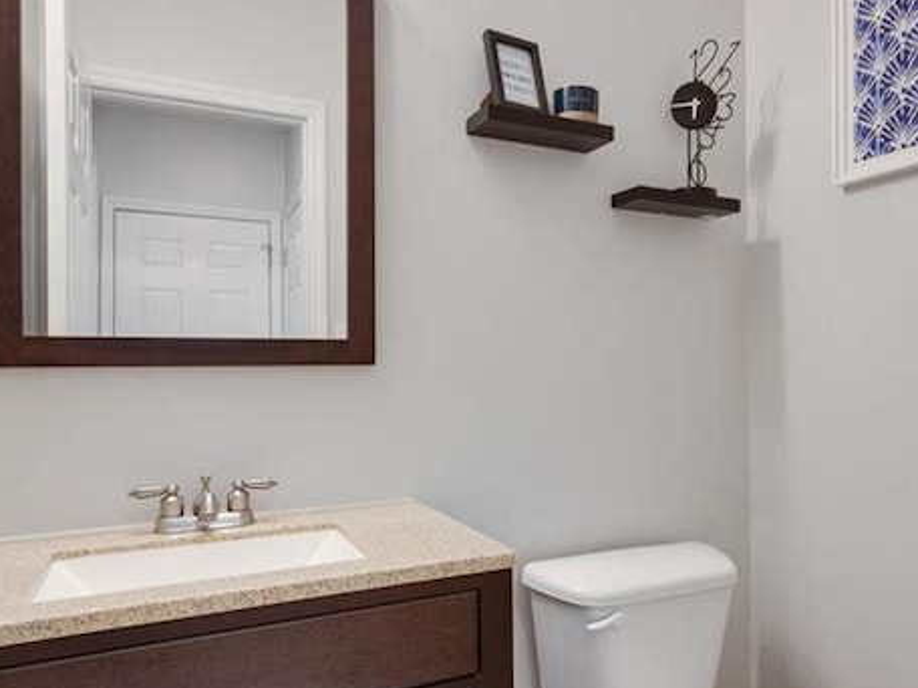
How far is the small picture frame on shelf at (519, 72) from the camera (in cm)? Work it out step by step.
Endpoints: (485, 30), (547, 114)
Real span: about 22.2 cm
Span in the image = sqrt((547 - 485)^2 + (114 - 30)^2) = 104 px
Focal length: about 760 px
Distance from the camera = focal length * real span / span in the image = 760 * 22.2 / 104 = 162.2 cm
